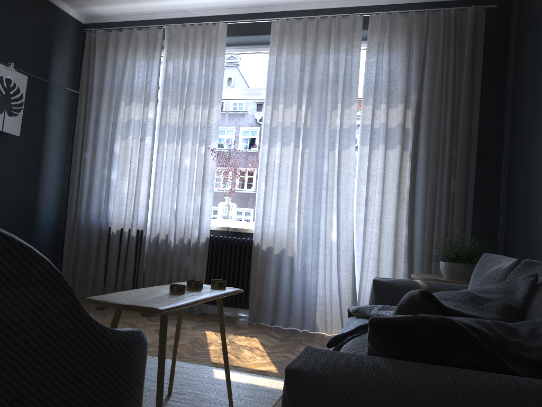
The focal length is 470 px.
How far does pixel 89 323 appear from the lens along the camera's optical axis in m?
0.92

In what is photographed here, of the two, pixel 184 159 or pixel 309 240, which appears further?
pixel 184 159

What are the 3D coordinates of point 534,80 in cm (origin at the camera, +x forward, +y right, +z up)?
(299, 168, 83)

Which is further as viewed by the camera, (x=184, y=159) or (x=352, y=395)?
(x=184, y=159)

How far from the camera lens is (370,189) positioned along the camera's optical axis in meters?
3.95

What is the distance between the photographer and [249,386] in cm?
246

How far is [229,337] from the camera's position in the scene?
11.6ft

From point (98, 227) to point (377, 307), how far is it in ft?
10.8

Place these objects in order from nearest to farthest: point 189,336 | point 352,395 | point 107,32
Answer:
1. point 352,395
2. point 189,336
3. point 107,32

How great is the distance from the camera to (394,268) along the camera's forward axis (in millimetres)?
3867

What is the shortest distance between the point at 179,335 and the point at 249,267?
7.07 ft

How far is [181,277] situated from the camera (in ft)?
14.4

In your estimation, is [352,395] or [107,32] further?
[107,32]

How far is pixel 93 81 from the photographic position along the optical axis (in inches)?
194

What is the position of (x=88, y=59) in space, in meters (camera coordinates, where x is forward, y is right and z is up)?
(4.90, -1.90, 1.58)

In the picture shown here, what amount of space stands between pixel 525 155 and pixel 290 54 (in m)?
2.15

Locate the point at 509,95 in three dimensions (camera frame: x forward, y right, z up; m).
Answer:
(3.79, 1.93, 0.93)

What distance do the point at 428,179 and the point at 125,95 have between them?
10.1 ft

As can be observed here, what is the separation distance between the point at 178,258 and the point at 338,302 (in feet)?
5.10

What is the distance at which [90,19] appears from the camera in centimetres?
514

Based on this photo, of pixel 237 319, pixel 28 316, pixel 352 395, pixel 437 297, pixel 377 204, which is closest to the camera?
pixel 352 395

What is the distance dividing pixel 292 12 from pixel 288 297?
105 inches

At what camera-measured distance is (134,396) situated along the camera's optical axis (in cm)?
105
